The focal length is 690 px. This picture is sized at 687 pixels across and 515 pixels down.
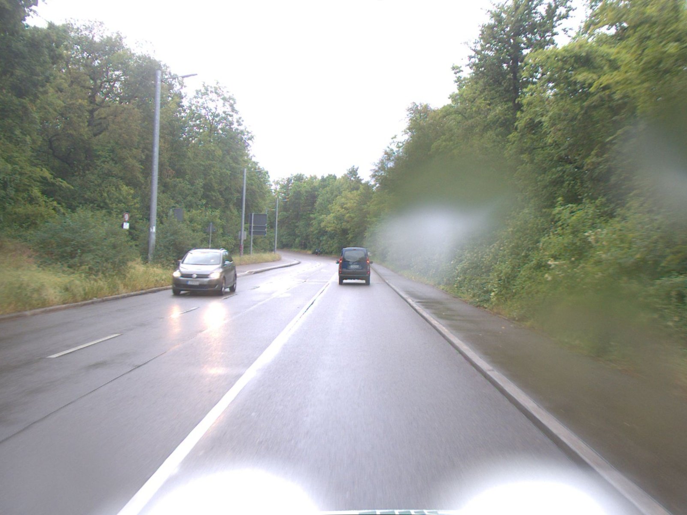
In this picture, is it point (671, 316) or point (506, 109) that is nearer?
point (671, 316)

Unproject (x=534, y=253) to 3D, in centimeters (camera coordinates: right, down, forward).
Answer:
(453, -9, 1621)

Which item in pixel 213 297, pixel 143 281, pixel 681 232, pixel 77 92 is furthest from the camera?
pixel 77 92

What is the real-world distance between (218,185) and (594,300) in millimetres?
57871

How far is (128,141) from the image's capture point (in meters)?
47.8

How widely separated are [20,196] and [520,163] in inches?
1159

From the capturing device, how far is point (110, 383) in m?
8.01

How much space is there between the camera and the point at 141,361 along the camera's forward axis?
31.7ft

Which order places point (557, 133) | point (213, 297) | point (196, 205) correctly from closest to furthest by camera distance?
point (557, 133), point (213, 297), point (196, 205)

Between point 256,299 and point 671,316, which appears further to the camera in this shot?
point 256,299

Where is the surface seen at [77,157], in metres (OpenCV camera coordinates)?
(-19.65, -7.04, 52.22)

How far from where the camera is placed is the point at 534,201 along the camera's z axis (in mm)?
16759

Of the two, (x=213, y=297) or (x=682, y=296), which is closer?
(x=682, y=296)

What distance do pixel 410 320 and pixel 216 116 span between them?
189 ft

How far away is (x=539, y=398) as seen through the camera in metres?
6.82

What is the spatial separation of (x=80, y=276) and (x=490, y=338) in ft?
44.9

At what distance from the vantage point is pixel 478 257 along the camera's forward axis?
2093cm

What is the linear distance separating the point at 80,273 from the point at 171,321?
23.8ft

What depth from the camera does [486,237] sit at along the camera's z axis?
73.8 ft

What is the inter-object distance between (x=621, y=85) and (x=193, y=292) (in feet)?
56.4

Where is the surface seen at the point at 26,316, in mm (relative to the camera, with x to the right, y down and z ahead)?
(-6956, 1244, 15609)

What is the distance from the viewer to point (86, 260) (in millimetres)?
21534

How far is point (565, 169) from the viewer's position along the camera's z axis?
55.0ft
